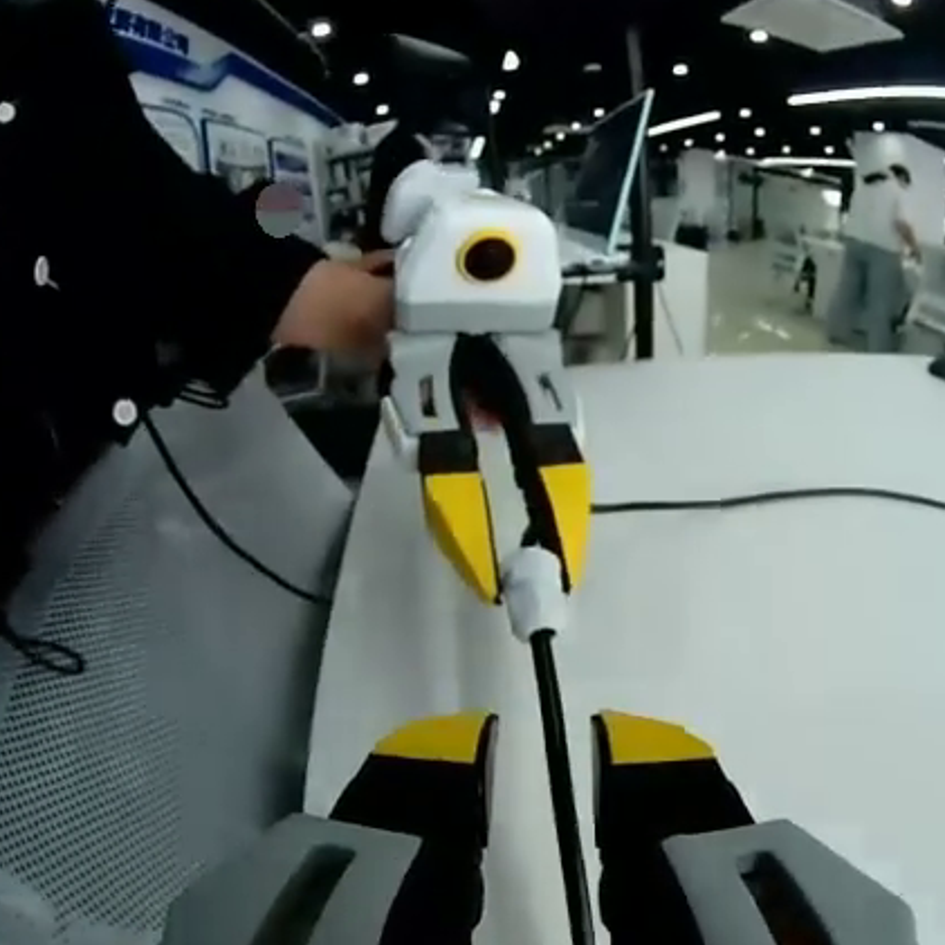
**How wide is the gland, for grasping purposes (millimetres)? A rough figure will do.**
About 22 mm, judging by the image.

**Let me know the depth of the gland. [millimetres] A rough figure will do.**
Approximately 160 mm.

